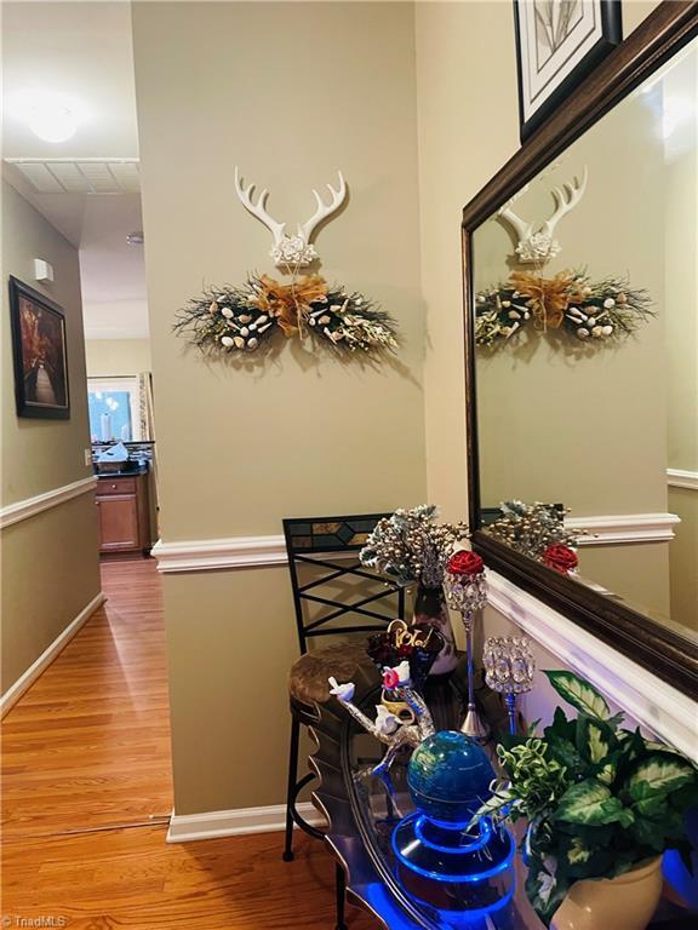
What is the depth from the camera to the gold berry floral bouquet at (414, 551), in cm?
142.8
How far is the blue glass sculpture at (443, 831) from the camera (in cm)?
85.8
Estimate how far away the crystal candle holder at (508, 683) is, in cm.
103.2
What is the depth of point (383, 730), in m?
1.053
